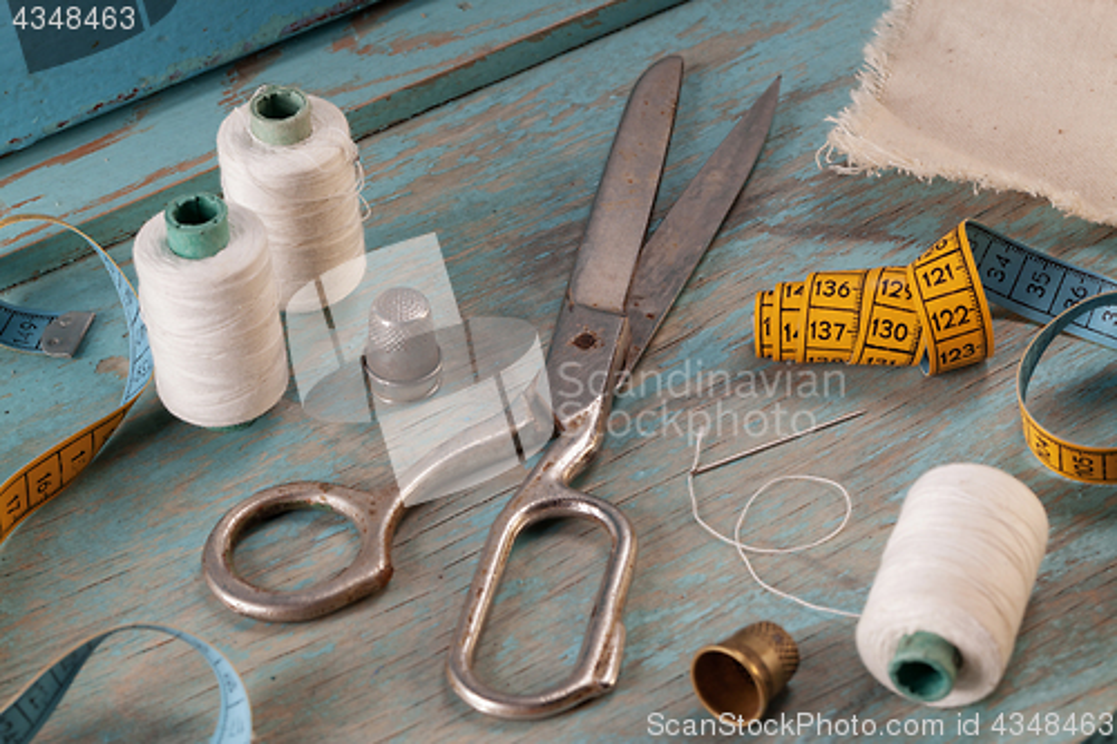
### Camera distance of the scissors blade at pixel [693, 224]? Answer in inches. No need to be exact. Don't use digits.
nineteen inches

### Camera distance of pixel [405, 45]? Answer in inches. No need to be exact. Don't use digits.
twenty-two inches

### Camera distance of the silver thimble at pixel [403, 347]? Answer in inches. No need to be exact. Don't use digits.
eighteen inches

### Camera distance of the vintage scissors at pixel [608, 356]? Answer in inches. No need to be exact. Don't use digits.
seventeen inches

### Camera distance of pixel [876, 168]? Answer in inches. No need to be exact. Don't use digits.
twenty inches

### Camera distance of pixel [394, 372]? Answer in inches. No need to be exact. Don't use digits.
eighteen inches

